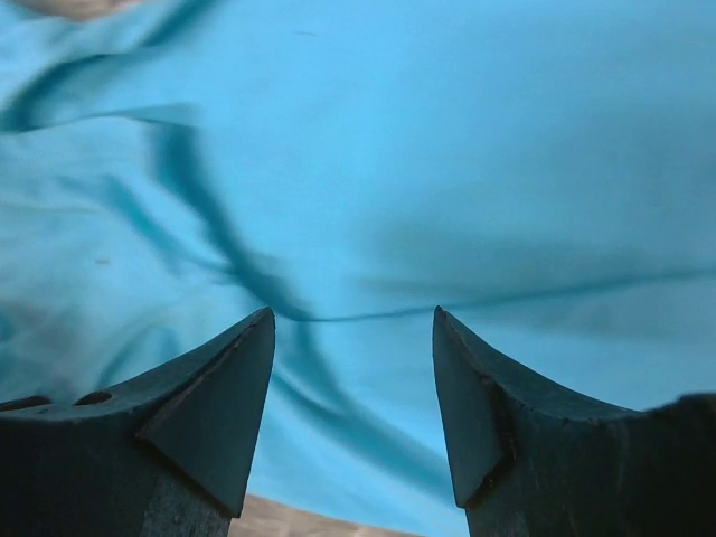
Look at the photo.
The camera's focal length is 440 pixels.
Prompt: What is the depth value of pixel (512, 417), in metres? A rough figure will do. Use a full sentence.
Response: Along the camera's viewing axis, pixel (512, 417) is 0.07 m out.

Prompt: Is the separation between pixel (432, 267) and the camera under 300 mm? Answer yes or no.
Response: yes

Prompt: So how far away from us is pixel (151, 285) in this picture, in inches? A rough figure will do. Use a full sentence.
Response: Pixel (151, 285) has a depth from the camera of 9 in.

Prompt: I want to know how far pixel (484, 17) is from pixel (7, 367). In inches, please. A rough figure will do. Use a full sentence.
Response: From pixel (484, 17) to pixel (7, 367) it is 12 in.

